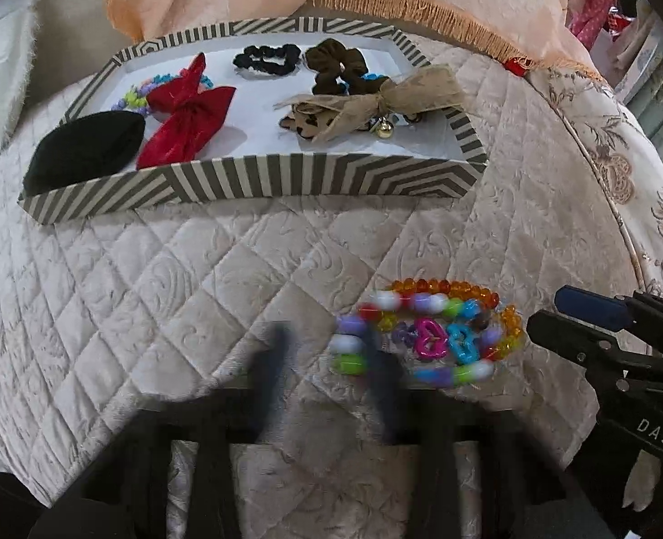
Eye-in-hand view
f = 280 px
Operator: Estimate how far from the lens the spot at 274,274 is. Report lengths in m. Just the number.
Robot: 0.137
Operator: Estimate how far from the lens the spot at 367,296 is. Report lengths in m. Just the number.
Robot: 0.138
Operator: Estimate how far from the lens the spot at 197,154 is. Report lengths in m. Just the number.
Robot: 0.161
Operator: Estimate how far from the lens the spot at 417,231 is. Report lengths in m. Just the number.
Robot: 0.156
Operator: Estimate how far from the lens the spot at 383,469 is. Report lengths in m. Just the number.
Robot: 0.103
